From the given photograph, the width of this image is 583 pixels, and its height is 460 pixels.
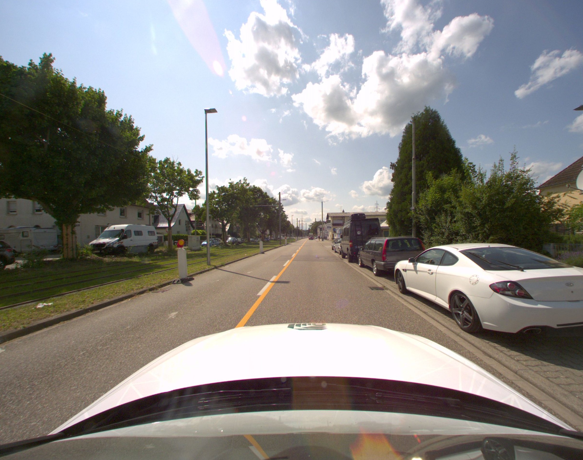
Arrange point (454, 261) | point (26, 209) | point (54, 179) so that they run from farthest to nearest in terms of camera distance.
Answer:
point (26, 209)
point (54, 179)
point (454, 261)

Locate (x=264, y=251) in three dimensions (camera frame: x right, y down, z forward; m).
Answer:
(-2.81, 2.27, 25.18)

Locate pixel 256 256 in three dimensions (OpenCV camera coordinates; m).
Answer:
(-2.75, 2.08, 19.00)

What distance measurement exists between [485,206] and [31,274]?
71.1ft

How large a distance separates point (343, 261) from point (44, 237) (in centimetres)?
3054

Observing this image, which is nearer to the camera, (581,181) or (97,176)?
(581,181)

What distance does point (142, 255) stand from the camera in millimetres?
19163

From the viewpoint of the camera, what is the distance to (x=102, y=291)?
6.60m

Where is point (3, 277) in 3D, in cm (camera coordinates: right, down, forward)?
(-1168, 191, 1015)

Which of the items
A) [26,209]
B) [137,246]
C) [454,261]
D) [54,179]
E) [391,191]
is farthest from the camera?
[26,209]

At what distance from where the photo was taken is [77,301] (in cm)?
564

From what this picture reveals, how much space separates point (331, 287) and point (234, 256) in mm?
12296

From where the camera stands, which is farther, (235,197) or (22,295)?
(235,197)

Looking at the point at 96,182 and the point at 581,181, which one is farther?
the point at 96,182

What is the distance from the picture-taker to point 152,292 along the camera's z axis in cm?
670

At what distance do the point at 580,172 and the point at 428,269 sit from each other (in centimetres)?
1023

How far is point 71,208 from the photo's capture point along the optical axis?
50.4ft

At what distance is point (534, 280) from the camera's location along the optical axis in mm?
2856

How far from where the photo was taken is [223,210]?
125 ft

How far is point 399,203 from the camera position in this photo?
2110 centimetres

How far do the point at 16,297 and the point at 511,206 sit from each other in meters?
18.7

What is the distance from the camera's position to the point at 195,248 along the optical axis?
28.4 meters

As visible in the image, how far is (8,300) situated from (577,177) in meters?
19.1
